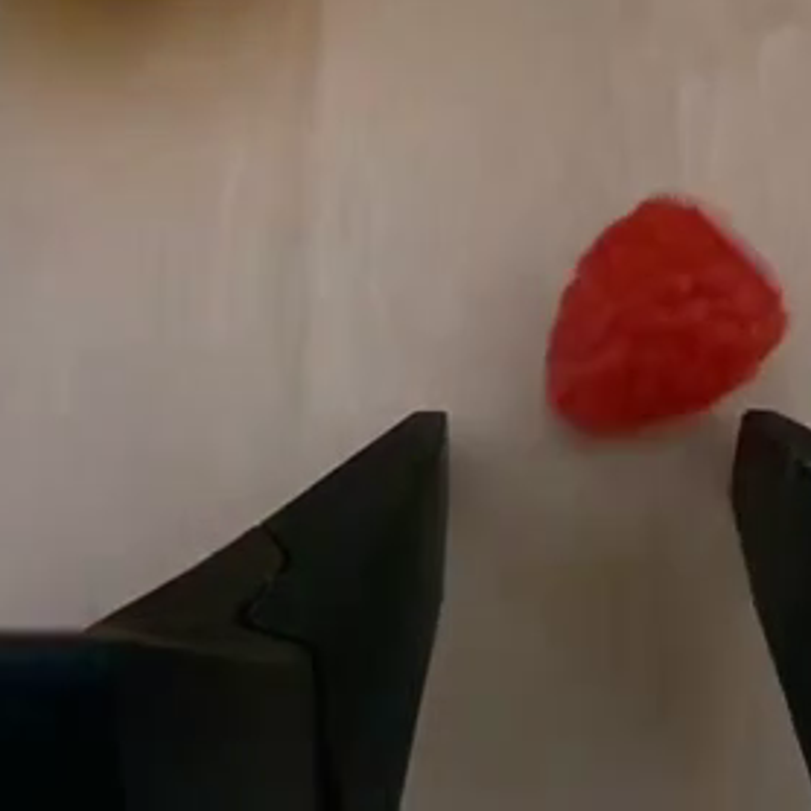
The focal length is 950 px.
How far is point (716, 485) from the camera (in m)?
0.110
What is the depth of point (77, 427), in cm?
11.2
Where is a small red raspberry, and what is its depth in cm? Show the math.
Position in the image: (666, 316)
Opposite edges: (561, 421), (738, 244)
Apparent span = √((738 - 561)² + (421 - 244)²) = 250 px
Physical span ≈ 2.8 cm
Depth = focal length × physical span / apparent span = 950 × 2.8 / 250 = 10.6 cm
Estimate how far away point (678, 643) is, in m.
0.105
